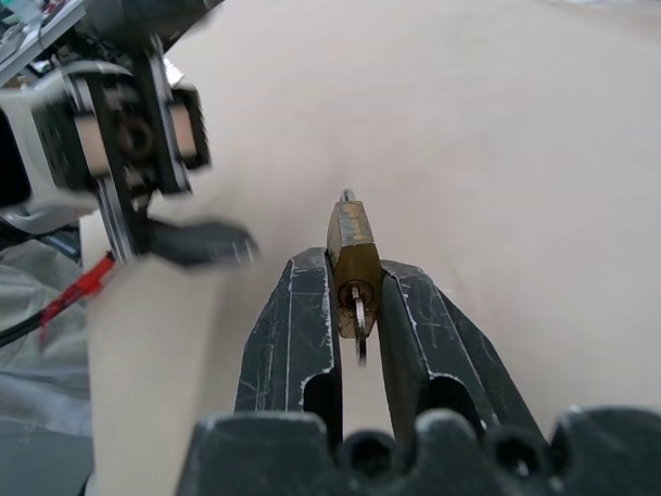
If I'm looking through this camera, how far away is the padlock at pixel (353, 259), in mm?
89 millimeters
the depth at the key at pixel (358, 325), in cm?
8.7 centimeters
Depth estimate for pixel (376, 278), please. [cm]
8.9 centimeters
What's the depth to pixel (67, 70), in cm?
15.8 centimeters
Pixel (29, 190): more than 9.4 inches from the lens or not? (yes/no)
no
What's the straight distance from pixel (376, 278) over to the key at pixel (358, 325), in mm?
10 millimeters
